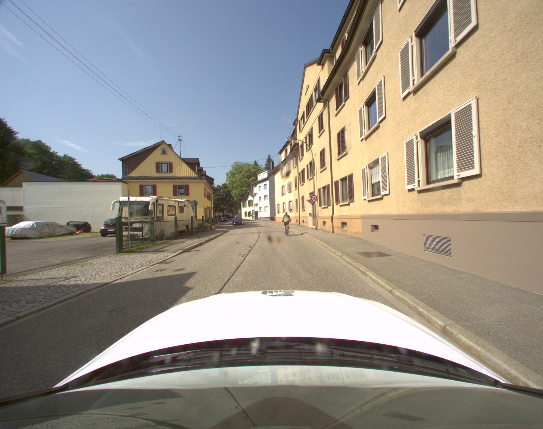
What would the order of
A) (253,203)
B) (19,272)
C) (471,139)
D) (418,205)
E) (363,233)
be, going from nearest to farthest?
(471,139), (418,205), (19,272), (363,233), (253,203)

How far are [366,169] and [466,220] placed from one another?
552cm

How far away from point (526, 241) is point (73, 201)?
30390 mm

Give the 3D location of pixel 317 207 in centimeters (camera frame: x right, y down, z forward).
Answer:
(363, -51, 1770)

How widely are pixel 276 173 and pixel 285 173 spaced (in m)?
6.25

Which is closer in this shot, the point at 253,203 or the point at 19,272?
the point at 19,272

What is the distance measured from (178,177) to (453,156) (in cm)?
2487

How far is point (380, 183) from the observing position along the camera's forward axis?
802 centimetres

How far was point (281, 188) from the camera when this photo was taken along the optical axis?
33.9 m

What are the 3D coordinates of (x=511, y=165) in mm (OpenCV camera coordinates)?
(4026, -802, 3467)

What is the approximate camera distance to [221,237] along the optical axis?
16624 millimetres

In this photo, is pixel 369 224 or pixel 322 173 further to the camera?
pixel 322 173

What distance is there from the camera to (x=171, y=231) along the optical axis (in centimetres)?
1631

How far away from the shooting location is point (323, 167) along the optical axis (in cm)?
1539

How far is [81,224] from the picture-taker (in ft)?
63.7

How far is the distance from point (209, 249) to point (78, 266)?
15.9 feet

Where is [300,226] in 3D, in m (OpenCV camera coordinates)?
(2.68, 1.46, 22.07)

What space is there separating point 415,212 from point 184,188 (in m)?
23.8

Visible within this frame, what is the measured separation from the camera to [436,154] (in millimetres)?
5777

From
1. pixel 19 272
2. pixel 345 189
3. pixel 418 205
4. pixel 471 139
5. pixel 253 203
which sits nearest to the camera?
pixel 471 139

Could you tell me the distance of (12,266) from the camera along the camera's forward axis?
688 centimetres

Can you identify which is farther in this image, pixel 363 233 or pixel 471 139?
pixel 363 233

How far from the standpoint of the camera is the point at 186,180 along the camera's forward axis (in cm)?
2399
